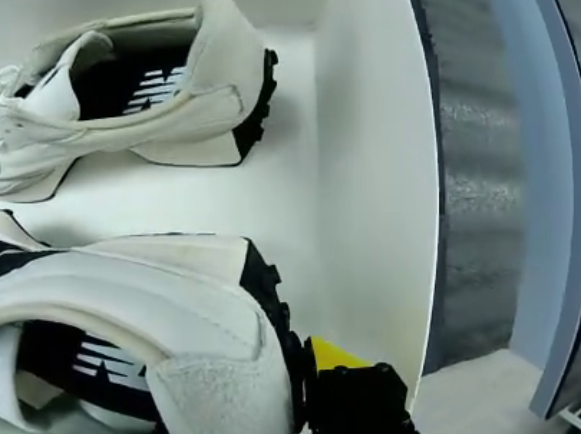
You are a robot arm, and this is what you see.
the spot at 250,30 camera range: 123 mm
the spot at 456,373 depth (from camera): 263 mm
range to the spot at 169,90: 173 mm
shallower of the spot at 449,388 and the spot at 231,142: the spot at 231,142
